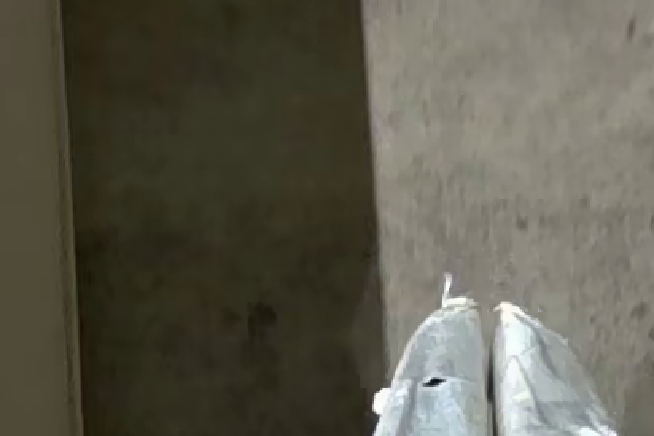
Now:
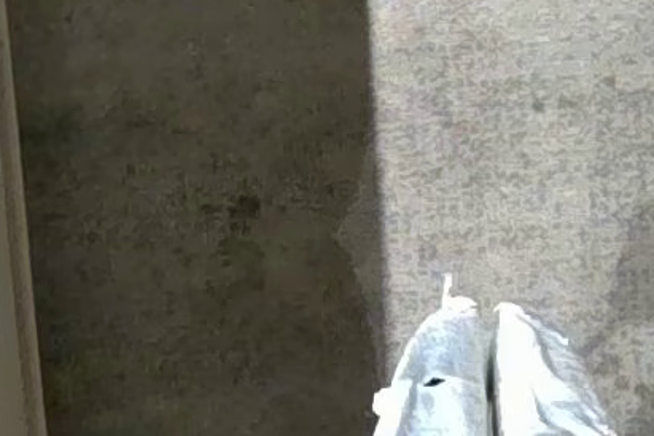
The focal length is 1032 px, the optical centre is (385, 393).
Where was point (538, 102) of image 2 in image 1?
[521, 221]
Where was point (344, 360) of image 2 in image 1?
out of view
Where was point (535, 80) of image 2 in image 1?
[518, 202]
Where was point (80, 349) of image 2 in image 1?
out of view
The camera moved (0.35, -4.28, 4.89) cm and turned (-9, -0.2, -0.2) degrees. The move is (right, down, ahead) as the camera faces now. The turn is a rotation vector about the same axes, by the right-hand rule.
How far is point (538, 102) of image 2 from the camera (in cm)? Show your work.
Match in image 1: (521, 221)
Lens distortion: small
Without the rotation = (521, 221) rotated by (9, 0.2, 0.2) degrees = (531, 49)
Shift in y = 49 − 102 = -53 px
Pixels from centre = 49 − 393 = -344 px
Depth = (focal length × move down − pixels from centre × move ahead) ÷ shift = (1032 × (-4.28) − (-344) × 4.89) ÷ (-53) = (-4416.96 − (-1682.16)) ÷ (-53) = -2734.8 ÷ (-53) = 51.6 cm
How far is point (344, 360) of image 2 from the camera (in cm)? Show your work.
Match in image 1: out of view, so can't triangulate
Depth ≈ 54.2 cm
